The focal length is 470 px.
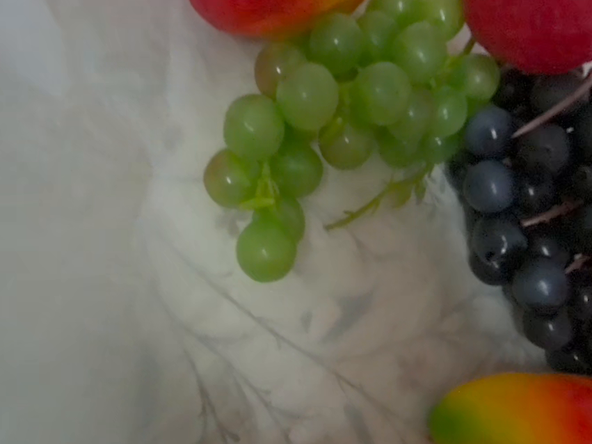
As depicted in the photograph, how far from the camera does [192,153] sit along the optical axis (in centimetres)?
16.2

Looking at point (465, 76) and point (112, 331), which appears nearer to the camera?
point (112, 331)

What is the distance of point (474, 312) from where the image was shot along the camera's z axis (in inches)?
7.59

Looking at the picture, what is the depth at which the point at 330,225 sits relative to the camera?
0.572 ft

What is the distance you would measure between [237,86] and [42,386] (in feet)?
0.358

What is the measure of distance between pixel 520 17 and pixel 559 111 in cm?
3.5

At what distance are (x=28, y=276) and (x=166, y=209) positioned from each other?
4.4 centimetres

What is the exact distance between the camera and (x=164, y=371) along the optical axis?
14.5 cm

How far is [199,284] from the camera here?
0.155 m

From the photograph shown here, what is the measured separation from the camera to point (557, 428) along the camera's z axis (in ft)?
0.474

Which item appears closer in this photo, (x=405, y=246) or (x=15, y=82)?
(x=15, y=82)

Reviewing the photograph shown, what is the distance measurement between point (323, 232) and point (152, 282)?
0.207 feet

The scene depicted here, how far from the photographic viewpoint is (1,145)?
0.142 metres

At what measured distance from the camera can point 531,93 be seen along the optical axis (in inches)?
6.69

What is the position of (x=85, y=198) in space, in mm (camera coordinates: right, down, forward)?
(-66, -7, 147)

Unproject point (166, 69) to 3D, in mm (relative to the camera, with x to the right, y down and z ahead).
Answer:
(-45, -49, 165)

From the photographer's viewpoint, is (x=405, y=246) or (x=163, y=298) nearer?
(x=163, y=298)

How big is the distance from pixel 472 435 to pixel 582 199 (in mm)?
89

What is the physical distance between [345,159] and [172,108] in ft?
0.202

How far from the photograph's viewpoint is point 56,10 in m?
0.156

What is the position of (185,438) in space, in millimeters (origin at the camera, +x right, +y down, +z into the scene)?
(-34, 63, 143)
